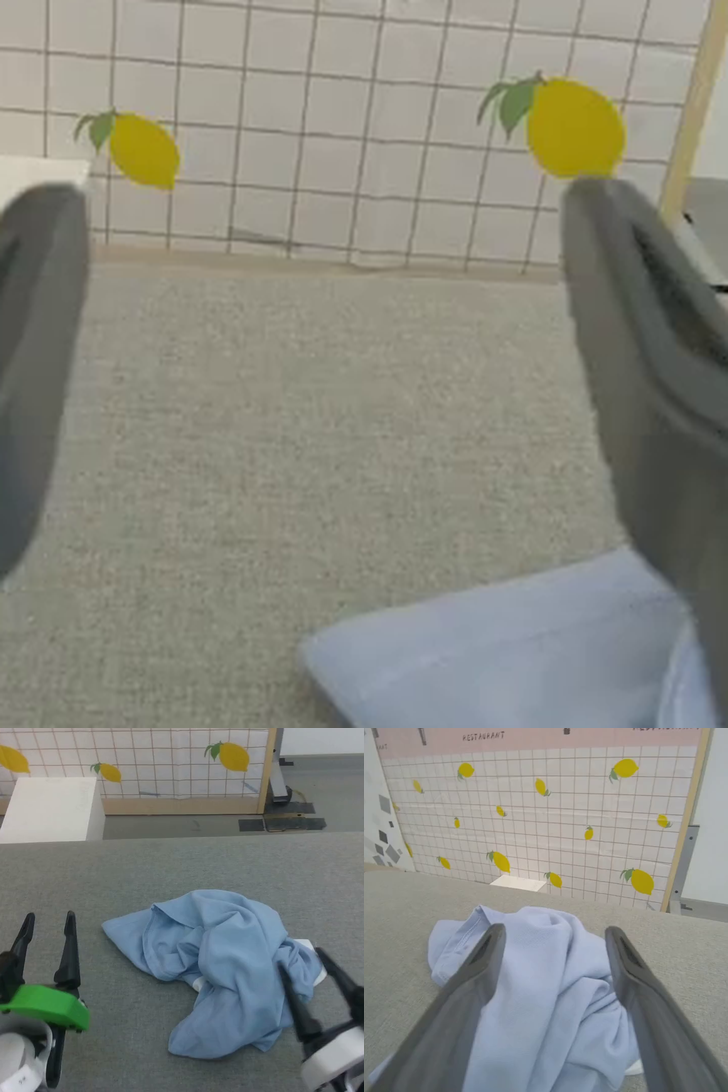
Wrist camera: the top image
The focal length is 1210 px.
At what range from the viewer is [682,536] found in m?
0.09

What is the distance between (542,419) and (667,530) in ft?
0.94

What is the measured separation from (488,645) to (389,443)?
0.08m

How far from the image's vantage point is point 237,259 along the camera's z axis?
986 mm

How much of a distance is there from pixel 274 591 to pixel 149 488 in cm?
4.7

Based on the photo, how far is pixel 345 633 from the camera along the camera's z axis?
284 millimetres

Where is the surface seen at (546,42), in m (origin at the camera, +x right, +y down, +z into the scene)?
(0.140, -0.244, 0.894)

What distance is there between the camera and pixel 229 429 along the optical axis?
1.144 ft

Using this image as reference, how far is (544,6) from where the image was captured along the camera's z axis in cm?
87.6

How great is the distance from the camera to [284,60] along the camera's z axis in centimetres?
88.4

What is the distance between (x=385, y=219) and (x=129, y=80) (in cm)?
23.8

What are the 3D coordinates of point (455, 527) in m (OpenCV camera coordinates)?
(0.023, 0.041, 0.327)

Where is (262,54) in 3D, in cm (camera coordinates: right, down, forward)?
(-7.7, -23.3, 88.0)

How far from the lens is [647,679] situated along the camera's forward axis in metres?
0.29

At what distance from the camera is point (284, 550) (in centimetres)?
31.2

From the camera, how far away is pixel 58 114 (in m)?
0.89
